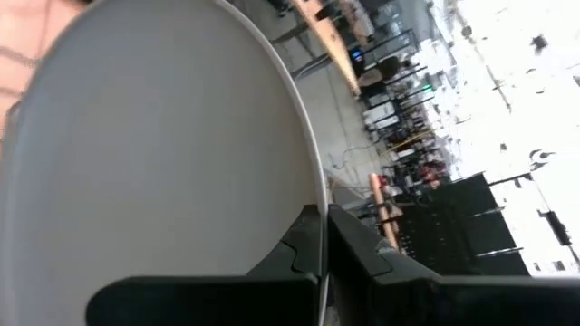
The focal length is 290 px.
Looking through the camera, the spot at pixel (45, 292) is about 6.2 inches away.
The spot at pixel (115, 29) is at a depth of 5.9 inches.
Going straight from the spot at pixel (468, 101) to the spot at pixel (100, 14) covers 165.4 inches.
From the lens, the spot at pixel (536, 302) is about 1.4 inches away.
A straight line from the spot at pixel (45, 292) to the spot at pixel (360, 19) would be 139.1 inches long.
